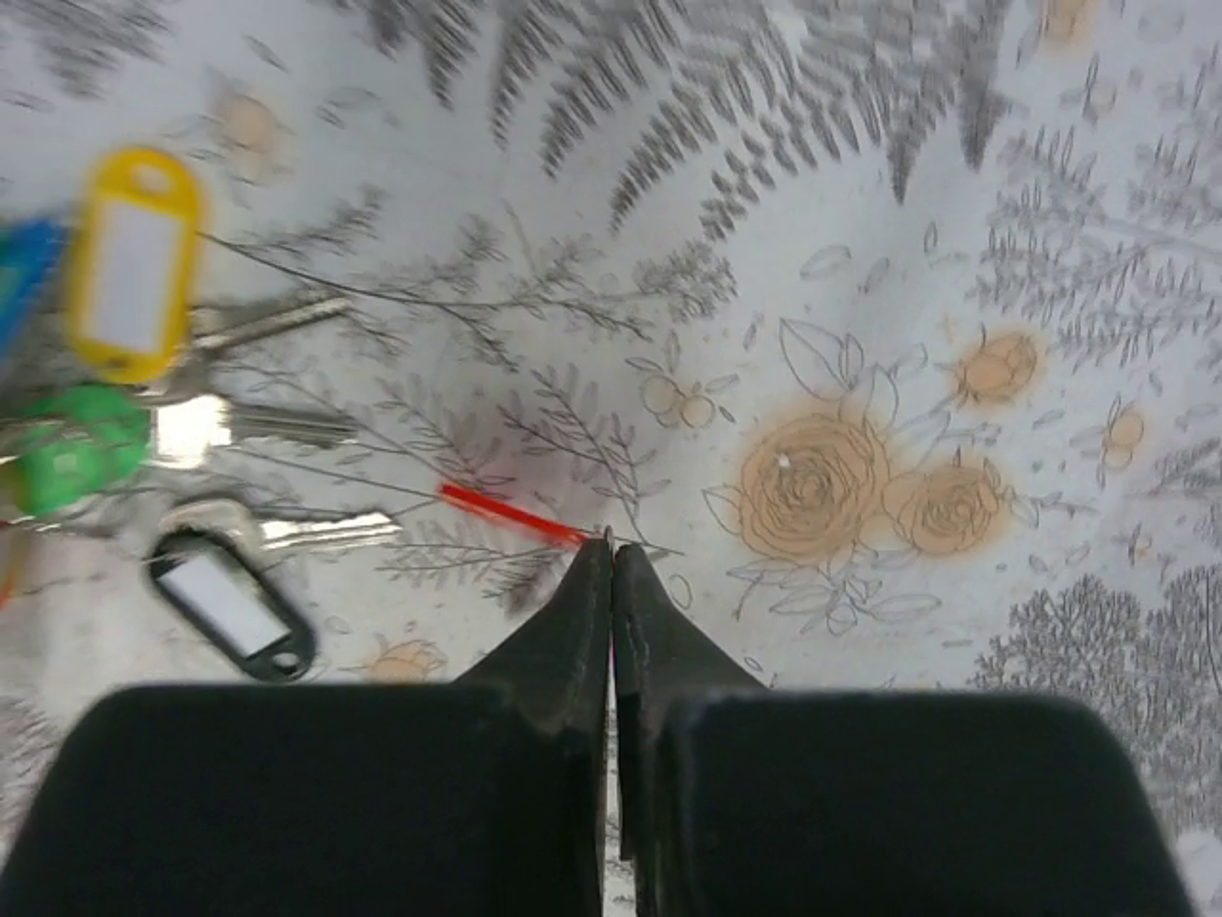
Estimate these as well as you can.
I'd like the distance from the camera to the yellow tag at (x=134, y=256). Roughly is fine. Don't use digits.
one hundred fifty-five millimetres
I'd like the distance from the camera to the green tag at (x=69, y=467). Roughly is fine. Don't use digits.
one hundred sixty-four millimetres
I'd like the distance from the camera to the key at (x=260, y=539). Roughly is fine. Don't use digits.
one hundred seventy-eight millimetres
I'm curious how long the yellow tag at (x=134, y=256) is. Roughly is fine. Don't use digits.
forty-nine millimetres
